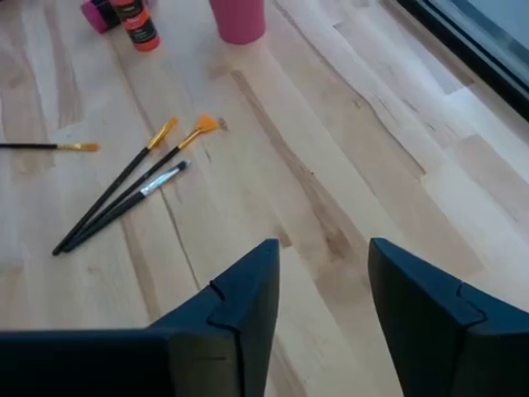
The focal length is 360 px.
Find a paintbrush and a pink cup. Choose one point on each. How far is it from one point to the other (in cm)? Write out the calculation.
Paintbrush: pixel (135, 200), depth ≈ 33.6 cm
Pink cup: pixel (239, 20), depth ≈ 41.2 cm
Gap in the image plane ≈ 22.3 cm
Depth gap = 41.2 - 33.6 = 7.6 cm
Total distance = √(gap in the image plane² + depth gap²) = √(22.3² + 7.6²) = 23.6 cm
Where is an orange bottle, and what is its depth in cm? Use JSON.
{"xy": [147, 44], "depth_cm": 43.2}
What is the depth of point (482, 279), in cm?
29.1
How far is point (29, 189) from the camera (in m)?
0.352
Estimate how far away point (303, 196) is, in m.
0.335
